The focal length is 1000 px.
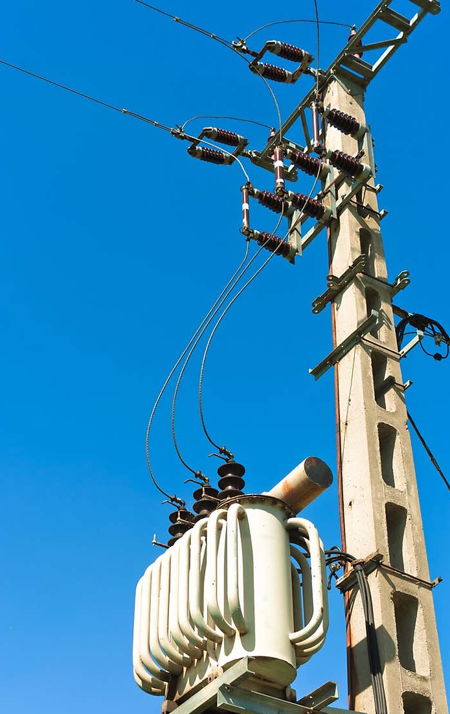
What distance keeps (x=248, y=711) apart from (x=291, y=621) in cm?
86

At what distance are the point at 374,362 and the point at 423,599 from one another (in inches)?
115

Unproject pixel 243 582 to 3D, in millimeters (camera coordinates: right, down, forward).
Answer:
(143, 1776, 7854)

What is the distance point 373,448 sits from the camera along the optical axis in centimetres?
1022

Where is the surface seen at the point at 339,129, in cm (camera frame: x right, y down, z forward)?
(142, -282, 1255)

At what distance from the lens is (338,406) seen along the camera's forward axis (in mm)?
10946

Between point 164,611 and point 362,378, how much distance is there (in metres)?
3.65

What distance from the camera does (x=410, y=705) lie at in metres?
9.06

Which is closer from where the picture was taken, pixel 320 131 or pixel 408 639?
pixel 408 639

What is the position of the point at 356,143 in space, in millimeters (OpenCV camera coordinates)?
(1702, -2762, 13092)

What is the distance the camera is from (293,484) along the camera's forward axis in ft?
28.3

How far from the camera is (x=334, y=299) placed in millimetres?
11837

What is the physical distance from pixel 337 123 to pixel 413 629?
625 centimetres

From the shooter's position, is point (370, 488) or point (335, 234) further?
point (335, 234)

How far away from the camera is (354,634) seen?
921cm

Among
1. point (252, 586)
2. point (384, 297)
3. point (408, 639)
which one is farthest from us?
point (384, 297)

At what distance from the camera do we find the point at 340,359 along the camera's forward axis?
11.3m

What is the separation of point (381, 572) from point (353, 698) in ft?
3.83

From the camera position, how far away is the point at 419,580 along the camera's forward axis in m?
9.56

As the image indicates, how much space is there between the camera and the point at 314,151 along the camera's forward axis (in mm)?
12161

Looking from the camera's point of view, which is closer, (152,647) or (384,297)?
(152,647)

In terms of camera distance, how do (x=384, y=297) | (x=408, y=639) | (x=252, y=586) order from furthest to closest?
1. (x=384, y=297)
2. (x=408, y=639)
3. (x=252, y=586)

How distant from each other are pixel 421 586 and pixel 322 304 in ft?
12.2
